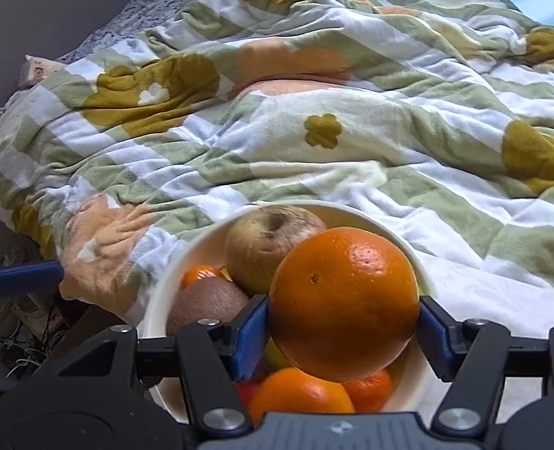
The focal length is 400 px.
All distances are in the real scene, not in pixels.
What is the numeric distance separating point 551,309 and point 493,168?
1.202ft

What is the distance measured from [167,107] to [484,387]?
2.816ft

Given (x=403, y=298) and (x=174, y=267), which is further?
(x=174, y=267)

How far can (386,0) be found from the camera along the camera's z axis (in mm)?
1000

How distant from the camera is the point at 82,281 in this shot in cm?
61.5

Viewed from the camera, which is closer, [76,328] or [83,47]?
[76,328]

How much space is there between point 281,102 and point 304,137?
0.296ft

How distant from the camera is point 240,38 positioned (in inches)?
33.82

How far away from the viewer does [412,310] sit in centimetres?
11.9

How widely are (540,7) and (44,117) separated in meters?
1.427

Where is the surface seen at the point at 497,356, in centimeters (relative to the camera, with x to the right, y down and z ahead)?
(4.7, 3.0, 7.4)

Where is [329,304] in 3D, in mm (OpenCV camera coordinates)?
(15, 24, 117)

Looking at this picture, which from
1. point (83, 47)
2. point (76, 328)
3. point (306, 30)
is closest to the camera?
point (306, 30)

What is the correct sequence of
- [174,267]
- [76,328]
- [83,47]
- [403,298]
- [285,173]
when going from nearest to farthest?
[403,298]
[174,267]
[285,173]
[76,328]
[83,47]

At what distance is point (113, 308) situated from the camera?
0.620 m

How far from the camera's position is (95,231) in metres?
0.653

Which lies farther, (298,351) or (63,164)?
(63,164)

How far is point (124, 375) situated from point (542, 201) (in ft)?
1.829

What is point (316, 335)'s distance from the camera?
0.387 ft

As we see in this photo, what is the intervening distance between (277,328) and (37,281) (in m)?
0.173

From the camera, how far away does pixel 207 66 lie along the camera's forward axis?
2.645 ft

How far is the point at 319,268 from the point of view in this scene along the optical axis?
0.122 m

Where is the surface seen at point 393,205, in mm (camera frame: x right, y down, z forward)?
(164, -27, 551)
